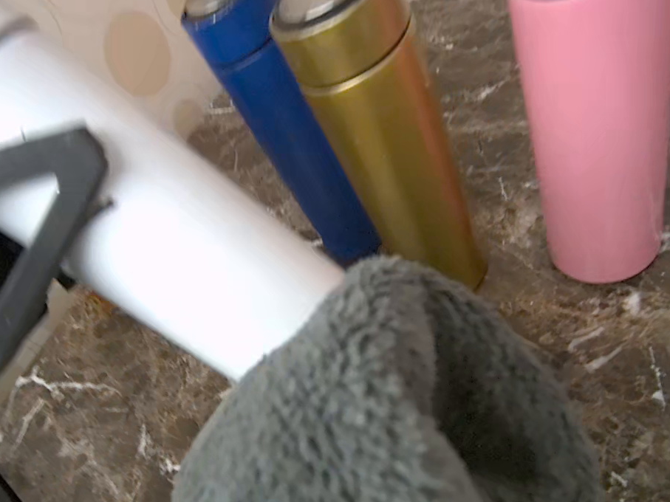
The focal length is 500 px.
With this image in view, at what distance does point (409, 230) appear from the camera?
1.050ft

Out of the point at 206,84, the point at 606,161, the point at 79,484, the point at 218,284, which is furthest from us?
the point at 206,84

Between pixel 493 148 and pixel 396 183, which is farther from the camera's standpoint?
pixel 493 148

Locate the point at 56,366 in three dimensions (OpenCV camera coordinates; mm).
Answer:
(-332, 128, 552)

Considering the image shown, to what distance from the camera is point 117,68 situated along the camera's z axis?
0.691 meters

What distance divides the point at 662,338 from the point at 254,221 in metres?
0.260

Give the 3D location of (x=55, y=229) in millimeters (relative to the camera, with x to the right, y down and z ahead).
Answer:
(-88, -6, 150)

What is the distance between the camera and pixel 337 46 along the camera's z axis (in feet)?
0.770

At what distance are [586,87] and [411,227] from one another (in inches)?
4.53

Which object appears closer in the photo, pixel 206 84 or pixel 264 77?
pixel 264 77

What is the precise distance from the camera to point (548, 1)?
0.713 ft

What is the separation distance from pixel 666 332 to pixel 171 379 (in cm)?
38.9

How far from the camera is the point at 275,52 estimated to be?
0.313 meters

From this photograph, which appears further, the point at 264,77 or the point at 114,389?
the point at 114,389

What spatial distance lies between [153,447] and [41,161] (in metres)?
0.339

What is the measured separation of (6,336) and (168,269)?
54 mm

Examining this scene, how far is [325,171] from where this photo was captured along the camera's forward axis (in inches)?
14.62

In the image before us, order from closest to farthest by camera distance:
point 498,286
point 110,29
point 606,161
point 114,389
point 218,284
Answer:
point 218,284
point 606,161
point 498,286
point 114,389
point 110,29

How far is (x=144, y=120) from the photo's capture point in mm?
174

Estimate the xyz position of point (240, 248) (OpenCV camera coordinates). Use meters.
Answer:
(-0.034, 0.000, 0.173)

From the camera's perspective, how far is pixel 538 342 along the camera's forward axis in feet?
1.092

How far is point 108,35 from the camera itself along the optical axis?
0.675m

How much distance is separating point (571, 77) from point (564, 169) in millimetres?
56
